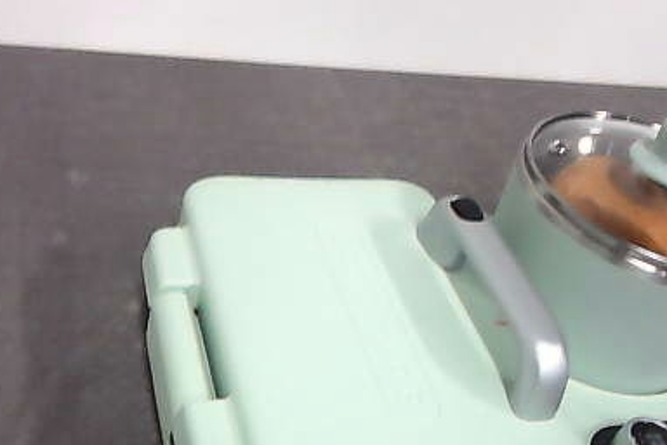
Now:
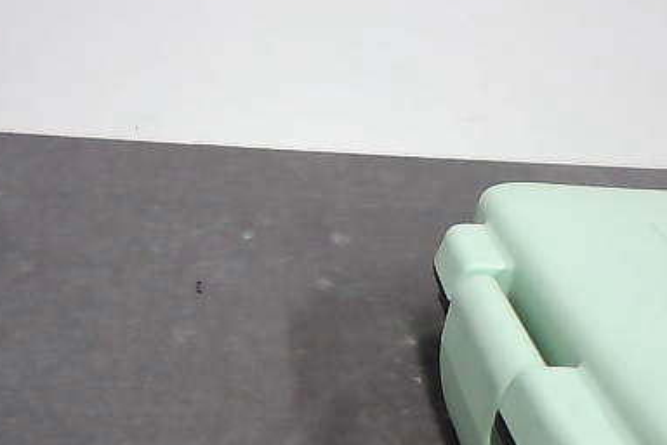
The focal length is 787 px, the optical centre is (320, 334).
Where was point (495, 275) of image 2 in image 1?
[186, 290]
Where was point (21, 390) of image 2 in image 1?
out of view
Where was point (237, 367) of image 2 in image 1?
out of view
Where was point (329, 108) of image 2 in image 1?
[66, 6]
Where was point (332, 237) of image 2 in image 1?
[69, 175]
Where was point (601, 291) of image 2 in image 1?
[255, 322]
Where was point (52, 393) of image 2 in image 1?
out of view
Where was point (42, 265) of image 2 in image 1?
out of view
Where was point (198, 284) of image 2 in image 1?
out of view
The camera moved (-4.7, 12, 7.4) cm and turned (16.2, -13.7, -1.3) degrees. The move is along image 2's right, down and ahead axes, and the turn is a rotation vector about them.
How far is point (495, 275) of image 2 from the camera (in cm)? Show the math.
In image 1: (186, 290)
Lens distortion: small
Corrected for the turn = (186, 290) rotated by (-16.2, 13.7, 1.3) degrees = (374, 515)
Parallax in y = 515 - 275 = 240 px
Pixels from centre = 515 - 334 = 181 px
Depth = (focal length * move down - pixels from centre * move ahead) / parallax = (787 * 12 - 181 * 7.4) / 240 = (9444 - 1339.4) / 240 = 8104.6 / 240 = 33.8 cm
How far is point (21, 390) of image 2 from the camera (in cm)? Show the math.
In image 1: out of view, so can't triangulate
Depth: about 36.3 cm
